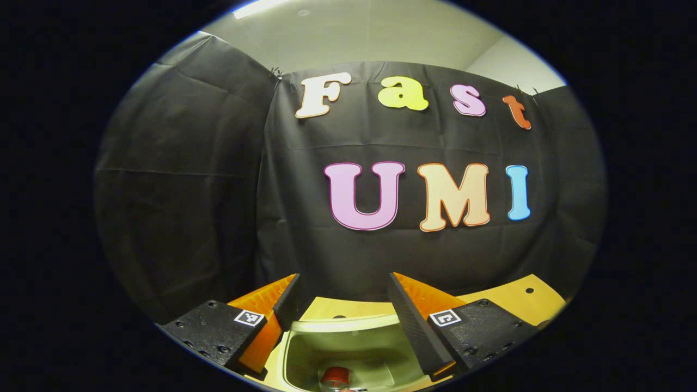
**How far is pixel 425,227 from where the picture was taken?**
about 60.3 cm

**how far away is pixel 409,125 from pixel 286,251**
about 82.5 cm

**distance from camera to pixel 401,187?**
about 61.5 cm

